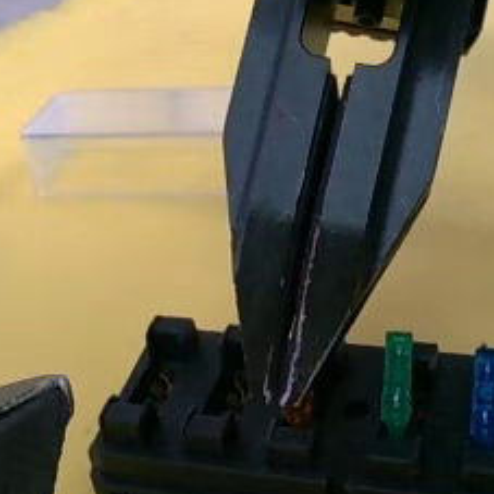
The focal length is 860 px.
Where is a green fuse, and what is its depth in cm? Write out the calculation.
Position in the image: (397, 399)
Endpoints: (397, 331), (397, 438)
Span in the image = 438 − 331 = 107 px
True span ≈ 1.9 cm
Depth = focal length × true span / span in the image = 860 × 1.9 / 107 = 15.3 cm
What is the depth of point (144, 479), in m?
0.15
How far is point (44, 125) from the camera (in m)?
0.28
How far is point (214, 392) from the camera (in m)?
0.16
